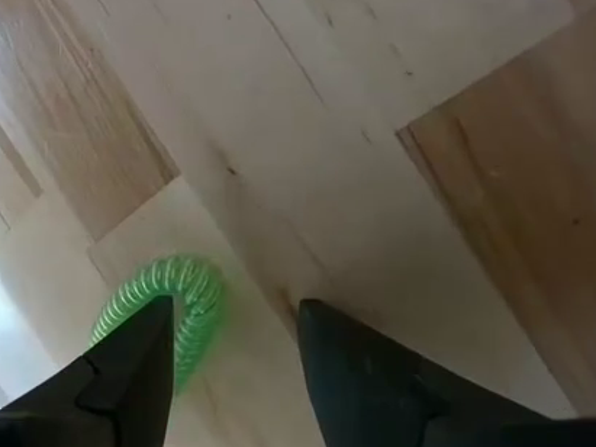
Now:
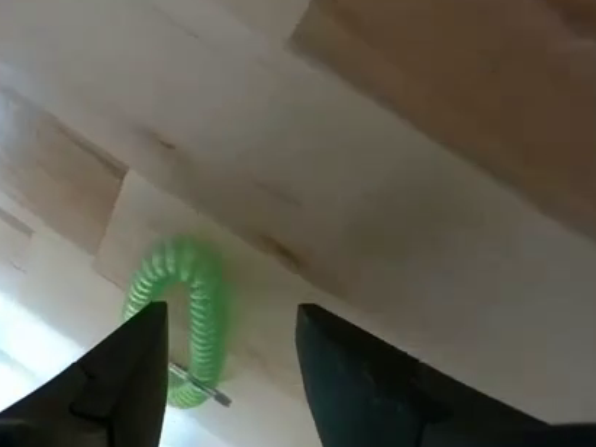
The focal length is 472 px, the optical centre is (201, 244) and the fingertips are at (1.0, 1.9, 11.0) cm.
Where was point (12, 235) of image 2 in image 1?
[15, 185]
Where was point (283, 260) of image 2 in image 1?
[287, 319]
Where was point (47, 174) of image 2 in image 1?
[89, 143]
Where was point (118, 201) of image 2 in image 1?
[151, 199]
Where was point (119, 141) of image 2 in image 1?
[185, 146]
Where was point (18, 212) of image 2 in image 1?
[35, 165]
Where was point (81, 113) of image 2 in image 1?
[160, 104]
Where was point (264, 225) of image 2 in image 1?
[285, 280]
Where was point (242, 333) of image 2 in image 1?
[210, 372]
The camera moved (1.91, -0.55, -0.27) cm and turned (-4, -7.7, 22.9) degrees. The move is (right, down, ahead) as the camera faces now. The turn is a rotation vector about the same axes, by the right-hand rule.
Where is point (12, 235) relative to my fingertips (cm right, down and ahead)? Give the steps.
Match in image 1: (15, 185)
Lens distortion: small
Corrected for the turn = (15, 185) rotated by (4, 7.7, -22.9) degrees = (69, 218)
Disparity in x = 69 - 12 = 57 px
Pixels from centre = 69 - 201 = -132 px
Depth = (focal length * move right - pixels from centre * move ahead) / disparity = (472 * 1.91 - (-132) * (-0.27)) / 57 = (901.52 - 35.64) / 57 = 865.88 / 57 = 15.2 cm
Right of the camera = (x - centre x) * depth / focal length = (12 - 201) * 15.2 / 472 = -6.1 cm
Down from the camera = (y - centre y) * depth / focal length = (235 - 244) * 15.2 / 472 = -0.3 cm
From the fingertips = (right, down, depth) - fingertips = (-6.1, -0.3, 15.2) - (1.0, 1.9, 11.0) = (-7.1, -2.2, 4.2) cm
Would closing now pinch that exact spot? no
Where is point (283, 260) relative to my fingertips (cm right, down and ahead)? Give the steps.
Match in image 1: (287, 319)
Lens distortion: small
Corrected for the turn = (287, 319) rotated by (4, 7.7, -22.9) degrees = (369, 235)
Disparity in x = 369 - 283 = 86 px
Pixels from centre = 369 - 201 = 168 px
Depth = (focal length * move right - pixels from centre * move ahead) / disparity = (472 * 1.91 - 168 * (-0.27)) / 86 = (901.52 - (-45.36)) / 86 = 946.88 / 86 = 11.0 cm
Right of the camera = (x - centre x) * depth / focal length = (283 - 201) * 11.0 / 472 = 1.9 cm
Down from the camera = (y - centre y) * depth / focal length = (260 - 244) * 11.0 / 472 = 0.4 cm
From the fingertips = (right, down, depth) - fingertips = (1.9, 0.4, 11.0) - (1.0, 1.9, 11.0) = (0.9, -1.5, 0.0) cm
Would closing now pinch that exact spot? maybe
